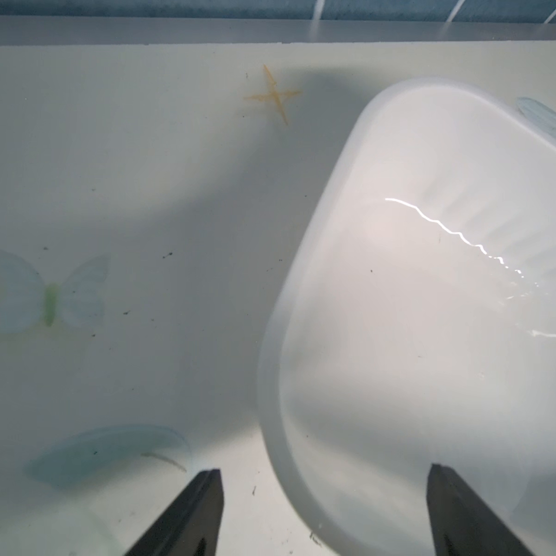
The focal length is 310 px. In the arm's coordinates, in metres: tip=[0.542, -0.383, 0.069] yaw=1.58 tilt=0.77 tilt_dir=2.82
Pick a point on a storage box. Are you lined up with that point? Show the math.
Storage box: pixel (465, 288)
Going straight down, the gripper lands at: (290, 445)
Error right in the picture ≈ 0.097 m
Error up in the picture ≈ 0.073 m
Picture right, in the arm's axes = (cos(yaw), sin(yaw)) = (cos(1.58), sin(1.58)) = (-0.009, 1.000)
Picture up, in the arm's axes = (-sin(yaw), cos(yaw)) = (-1.000, -0.009)
Move = error right × picture right + error up × picture up = 0.097 × (-0.009, 1.000) + 0.073 × (-1.000, -0.009) = (-0.074, 0.096) m
New position = tip + move = (0.542, -0.383) + (-0.074, 0.096) = (0.468, -0.287) m
Length of the move = √((-0.074)² + 0.096²) = 0.121 m
Lined up (within 0.02 m)? 0.121 ≥ 0.02, so no
